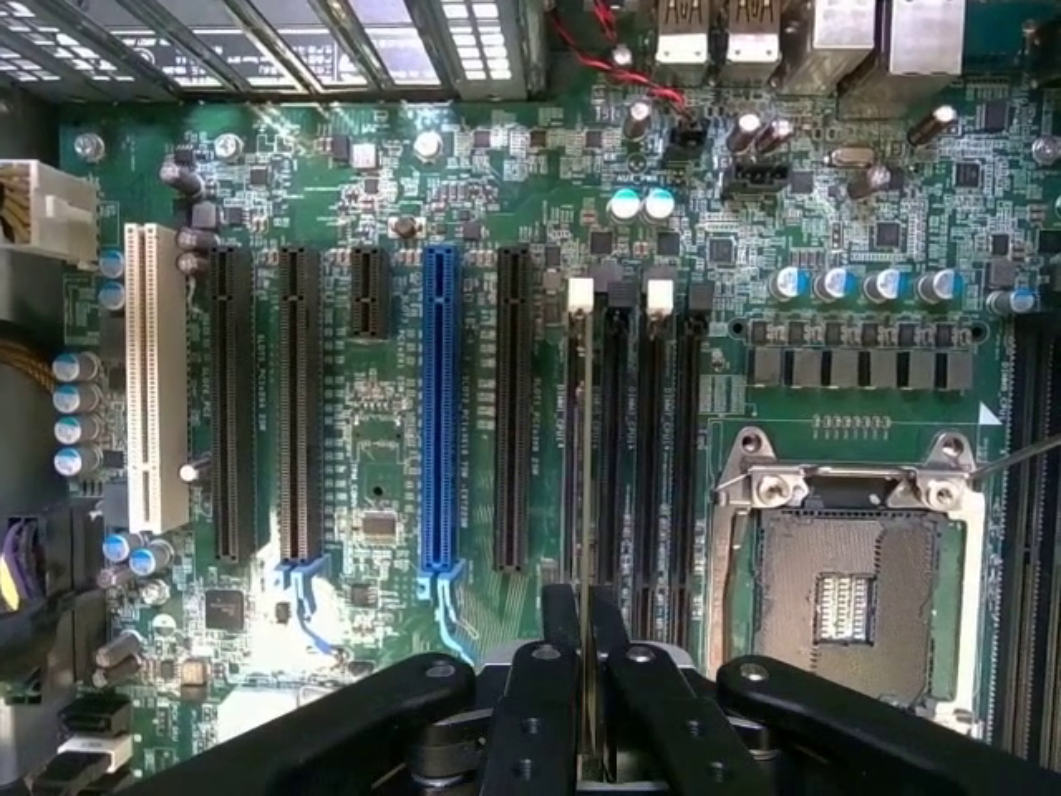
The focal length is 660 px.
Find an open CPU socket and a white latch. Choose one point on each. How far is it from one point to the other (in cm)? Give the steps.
Open CPU socket: at (846, 581), depth: about 18.5 cm
White latch: at (581, 297), depth: about 16.8 cm
Difference in the image plane: about 10.9 cm
Depth difference = 18.5 - 16.8 = 1.7 cm
Straight-line distance = sqrt(difference in the image plane^2 + depth difference^2) = sqrt(10.9^2 + 1.7^2) = 11.0 cm
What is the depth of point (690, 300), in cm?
16.5
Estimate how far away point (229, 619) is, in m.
0.196
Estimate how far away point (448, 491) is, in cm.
18.3
